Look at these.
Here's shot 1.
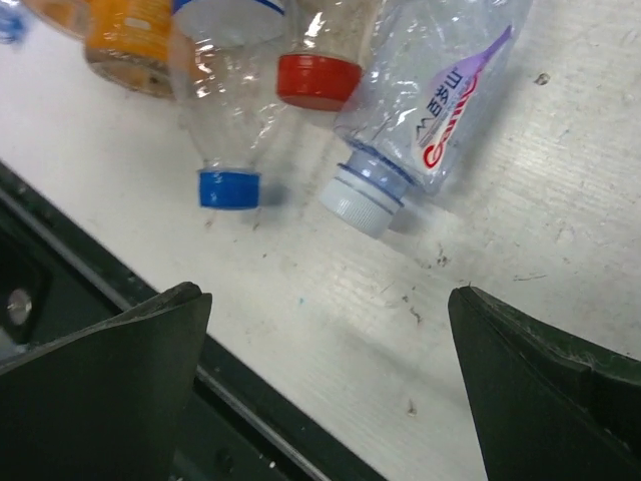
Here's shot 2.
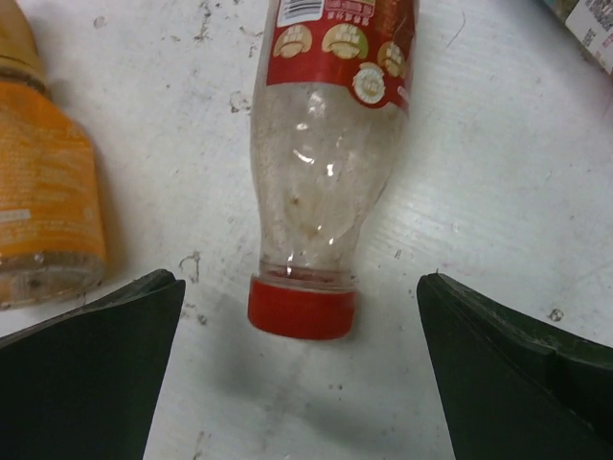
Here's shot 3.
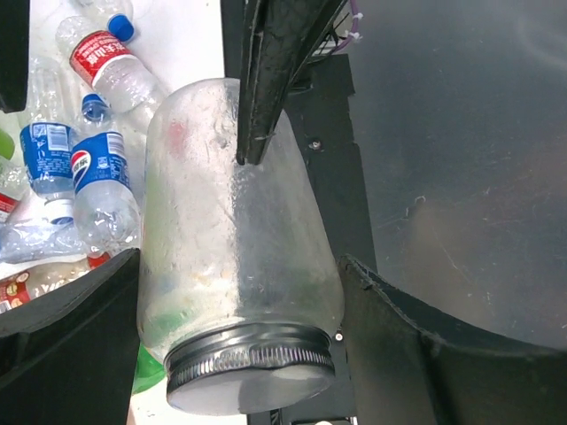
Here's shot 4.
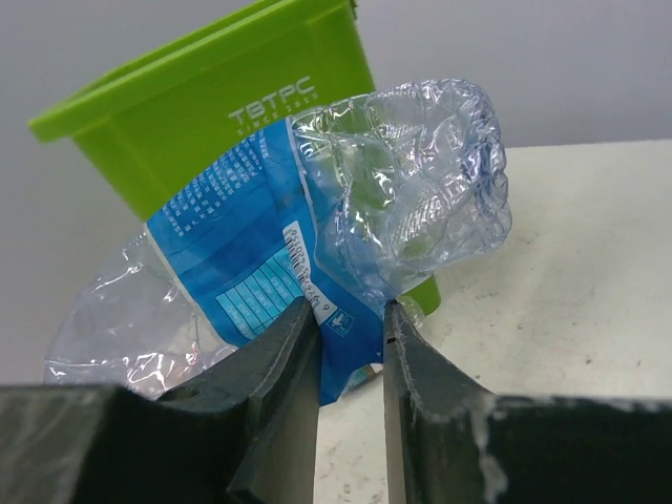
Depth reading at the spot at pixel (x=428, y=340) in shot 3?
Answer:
7.1 cm
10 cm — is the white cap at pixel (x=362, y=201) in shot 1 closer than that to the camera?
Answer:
no
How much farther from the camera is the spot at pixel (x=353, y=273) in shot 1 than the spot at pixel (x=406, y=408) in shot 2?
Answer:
5.4 cm
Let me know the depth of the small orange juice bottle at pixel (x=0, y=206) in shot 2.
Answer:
14.8 cm
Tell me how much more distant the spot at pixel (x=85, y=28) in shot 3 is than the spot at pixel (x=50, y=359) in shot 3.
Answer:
44.7 cm
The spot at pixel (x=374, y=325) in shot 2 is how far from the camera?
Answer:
17.2 cm
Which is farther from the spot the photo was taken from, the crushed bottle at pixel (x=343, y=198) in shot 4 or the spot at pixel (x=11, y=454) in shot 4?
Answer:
the crushed bottle at pixel (x=343, y=198) in shot 4
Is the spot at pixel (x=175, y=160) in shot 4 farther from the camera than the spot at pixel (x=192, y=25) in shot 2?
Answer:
yes
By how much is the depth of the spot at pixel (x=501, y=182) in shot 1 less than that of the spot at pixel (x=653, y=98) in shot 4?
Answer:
48.0 cm
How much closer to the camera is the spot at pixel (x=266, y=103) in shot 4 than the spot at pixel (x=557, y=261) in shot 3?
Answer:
10.9 cm
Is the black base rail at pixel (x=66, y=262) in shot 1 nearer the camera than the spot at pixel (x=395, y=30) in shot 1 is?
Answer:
no
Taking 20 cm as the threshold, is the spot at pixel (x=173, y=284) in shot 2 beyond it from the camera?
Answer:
no
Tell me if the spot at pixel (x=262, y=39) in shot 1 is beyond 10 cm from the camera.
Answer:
yes
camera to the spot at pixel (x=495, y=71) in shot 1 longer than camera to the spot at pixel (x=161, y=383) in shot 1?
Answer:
yes
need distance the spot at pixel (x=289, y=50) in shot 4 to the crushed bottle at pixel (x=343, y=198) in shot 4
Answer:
28.0 cm
